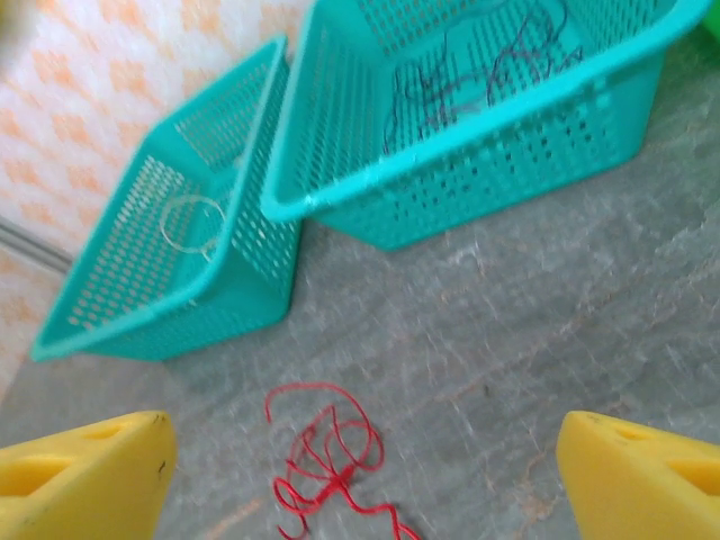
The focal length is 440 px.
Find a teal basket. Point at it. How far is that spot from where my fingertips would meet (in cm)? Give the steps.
Where the fingertips would meet: at (366, 431), depth ~ 9.3 cm
Teal basket: at (433, 113), depth ~ 42.1 cm
Forward = object depth - fingertip depth = 42.1 - 9.3 = 32.8 cm
Right of the fingertips ~ 6.6 cm
Down from the fingertips ~ -18.2 cm
Straight-line distance = sqrt(forward**2 + right**2 + down**2) = sqrt(32.8**2 + 6.6**2 + (-18.2)**2) = 38.1 cm
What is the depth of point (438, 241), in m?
0.34
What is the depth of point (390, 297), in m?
0.33
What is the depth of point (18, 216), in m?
0.78
